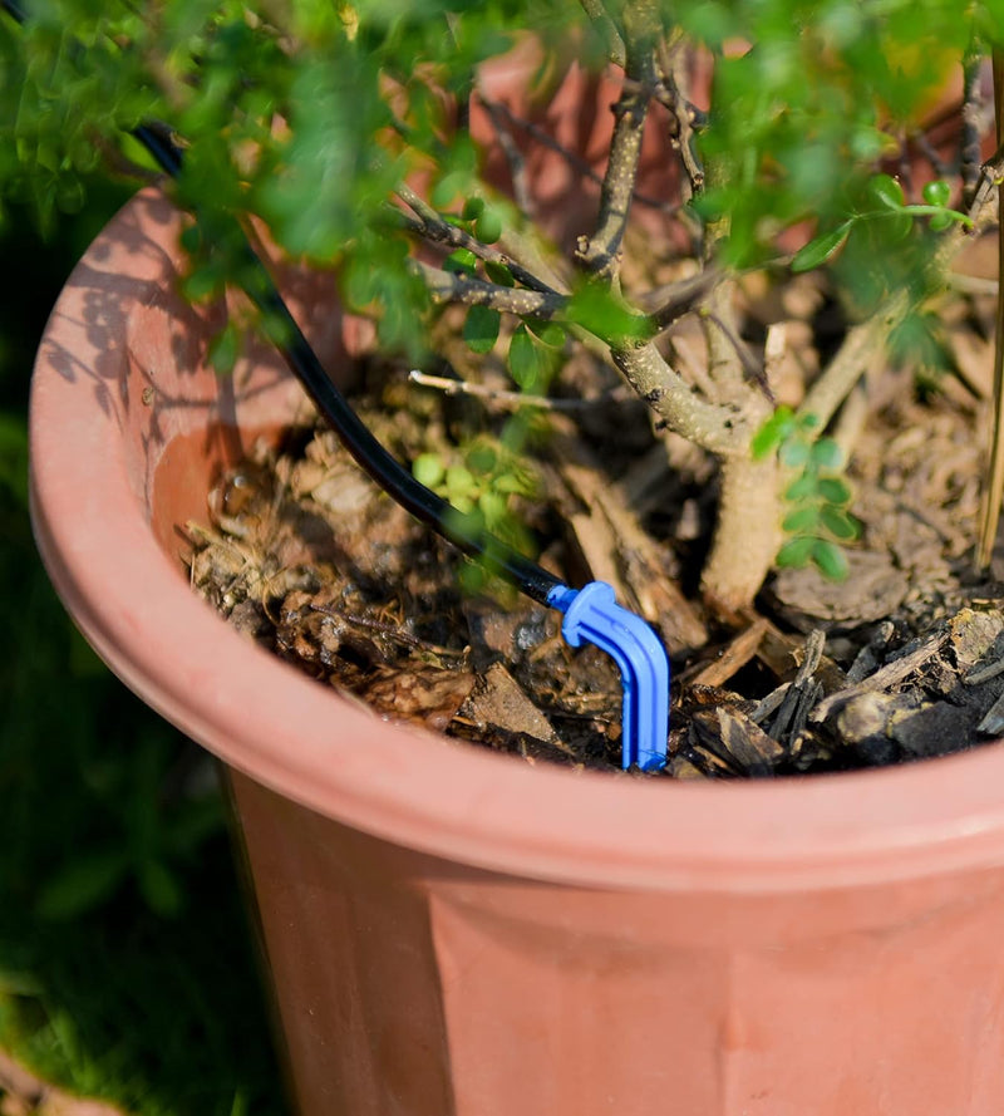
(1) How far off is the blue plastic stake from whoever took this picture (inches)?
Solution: It's about 16.1 in away.
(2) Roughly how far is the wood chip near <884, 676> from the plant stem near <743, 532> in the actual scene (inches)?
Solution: About 2.9 in.
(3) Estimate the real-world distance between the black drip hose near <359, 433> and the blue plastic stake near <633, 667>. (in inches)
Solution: About 3.4 in.
